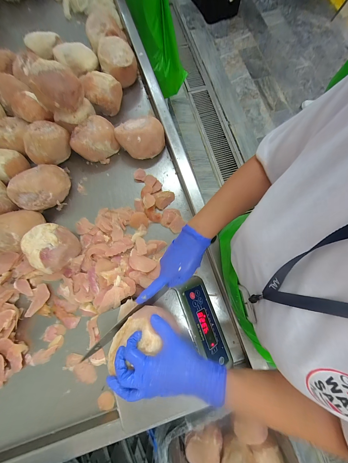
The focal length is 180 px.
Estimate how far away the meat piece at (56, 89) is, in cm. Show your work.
Endpoints: (29, 85), (82, 85)
Physical size ≈ 14.8 cm
Apparent size = 82 − 29 = 53 px
Distance = focal length × physical size / apparent size = 180 × 14.8 / 53 = 50.3 cm
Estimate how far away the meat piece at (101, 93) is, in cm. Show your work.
Endpoints: (103, 72), (103, 115)
Physical size ≈ 14.3 cm
Apparent size = 115 − 72 = 43 px
Distance = focal length × physical size / apparent size = 180 × 14.3 / 43 = 59.9 cm
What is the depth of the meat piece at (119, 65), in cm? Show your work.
Endpoints: (109, 36), (126, 88)
Physical size ≈ 19.2 cm
Apparent size = √((126 − 109)² + (88 − 36)²) = 55 px
Distance = focal length × physical size / apparent size = 180 × 19.2 / 55 = 62.8 cm
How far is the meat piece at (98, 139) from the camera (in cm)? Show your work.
Endpoints: (74, 128), (107, 162)
Physical size ≈ 15.1 cm
Apparent size = √((107 − 74)² + (162 − 128)²) = 47 px
Distance = focal length × physical size / apparent size = 180 × 15.1 / 47 = 57.8 cm
